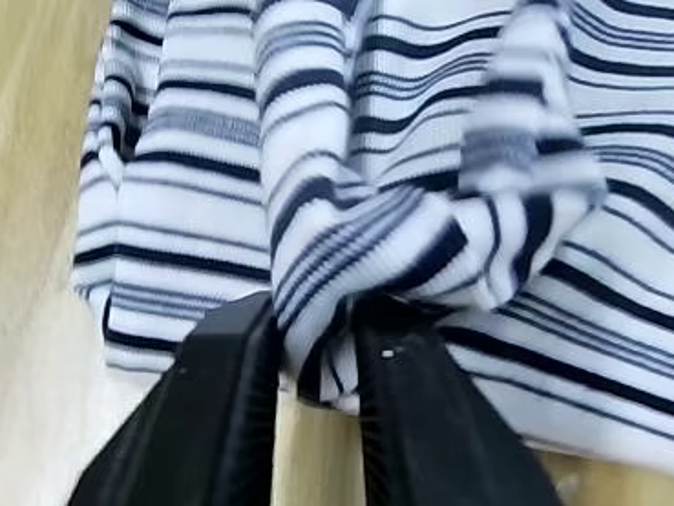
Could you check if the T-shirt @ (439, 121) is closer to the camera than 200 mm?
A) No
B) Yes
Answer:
B
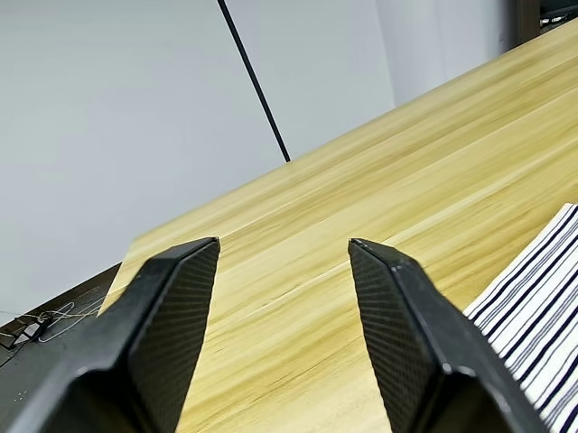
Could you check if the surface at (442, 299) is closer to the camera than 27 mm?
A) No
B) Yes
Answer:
A
